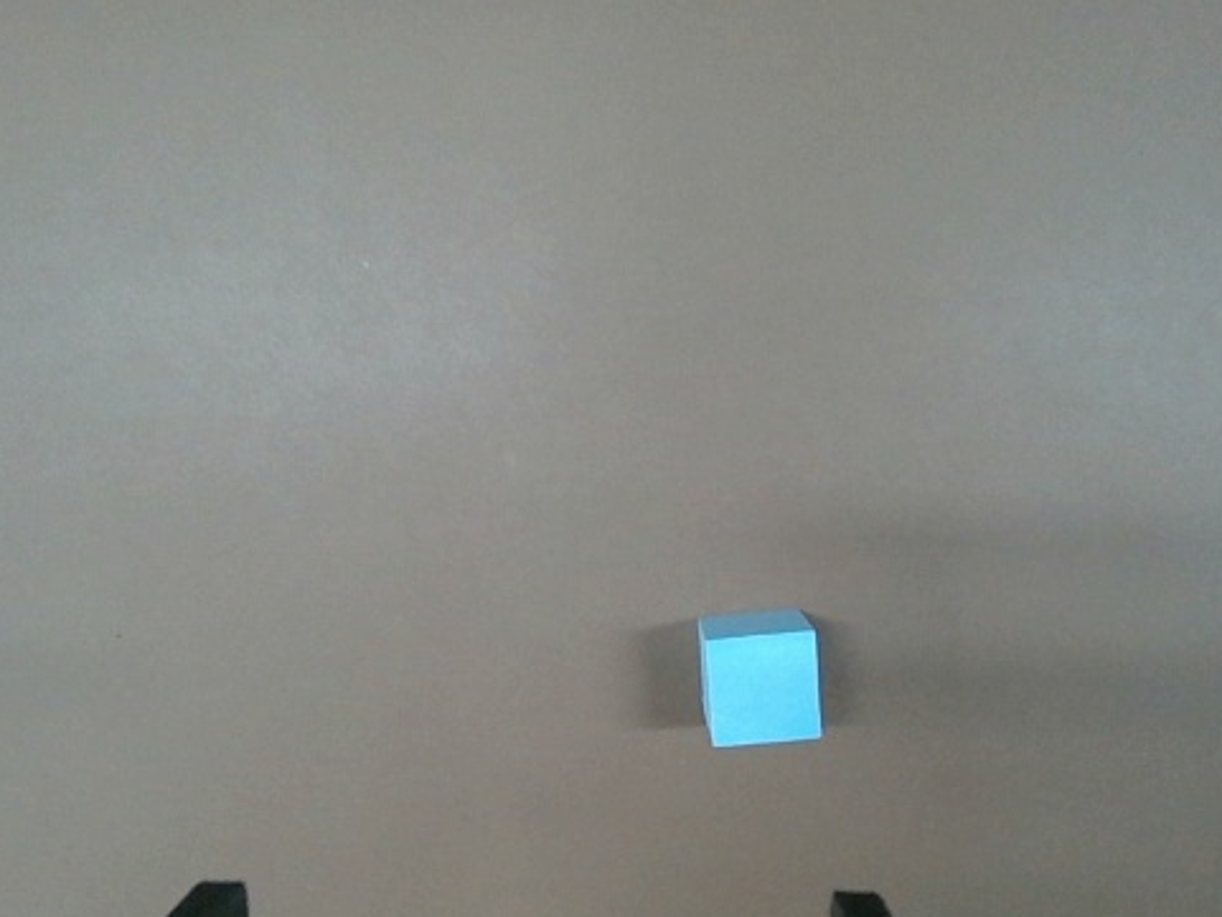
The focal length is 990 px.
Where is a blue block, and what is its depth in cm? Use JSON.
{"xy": [760, 682], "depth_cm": 54.2}
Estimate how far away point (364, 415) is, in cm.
58.8
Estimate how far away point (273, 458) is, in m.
0.593
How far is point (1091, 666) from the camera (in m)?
0.599
